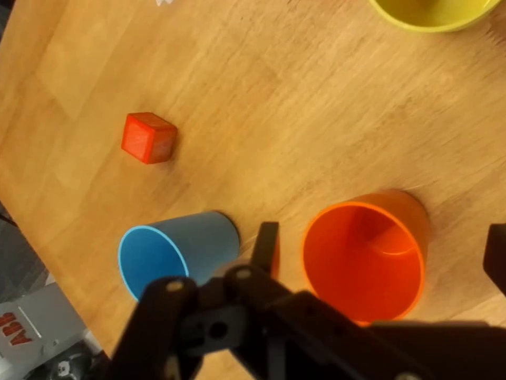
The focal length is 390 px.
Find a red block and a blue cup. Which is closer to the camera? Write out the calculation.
Red block: pixel (149, 138), depth ~ 35.1 cm
Blue cup: pixel (184, 246), depth ~ 29.8 cm
Comparison: 29.8 < 35.1
Closer to the camera: blue cup
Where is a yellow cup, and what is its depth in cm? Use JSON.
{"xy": [427, 16], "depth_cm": 25.3}
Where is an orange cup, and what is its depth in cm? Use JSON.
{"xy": [367, 235], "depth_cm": 30.9}
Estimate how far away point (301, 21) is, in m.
0.29
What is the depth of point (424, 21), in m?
0.25
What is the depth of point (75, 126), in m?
0.43
